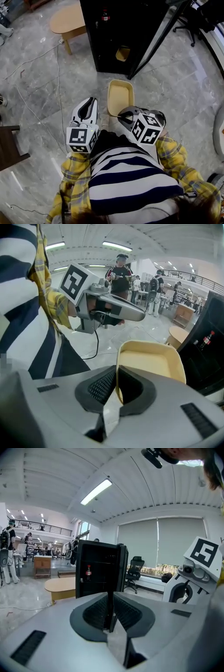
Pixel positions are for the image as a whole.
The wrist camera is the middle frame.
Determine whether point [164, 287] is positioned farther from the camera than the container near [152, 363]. yes
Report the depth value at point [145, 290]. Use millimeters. 2880 mm
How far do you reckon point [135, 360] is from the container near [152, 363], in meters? 0.044 m
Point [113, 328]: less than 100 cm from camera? no
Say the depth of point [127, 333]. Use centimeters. 145.8 cm
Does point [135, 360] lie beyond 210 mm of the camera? no
